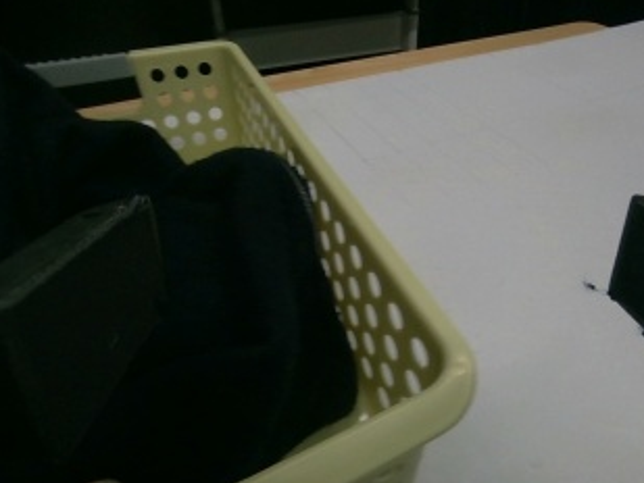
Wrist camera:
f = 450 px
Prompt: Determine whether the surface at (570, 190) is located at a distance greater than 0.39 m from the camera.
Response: No.

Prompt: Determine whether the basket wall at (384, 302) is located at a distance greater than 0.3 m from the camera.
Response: No.

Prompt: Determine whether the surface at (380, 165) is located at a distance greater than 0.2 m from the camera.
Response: Yes.

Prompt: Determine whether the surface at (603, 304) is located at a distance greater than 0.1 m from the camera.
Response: Yes.

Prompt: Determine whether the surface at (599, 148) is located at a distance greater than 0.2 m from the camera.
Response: Yes.

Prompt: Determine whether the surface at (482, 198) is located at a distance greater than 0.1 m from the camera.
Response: Yes.

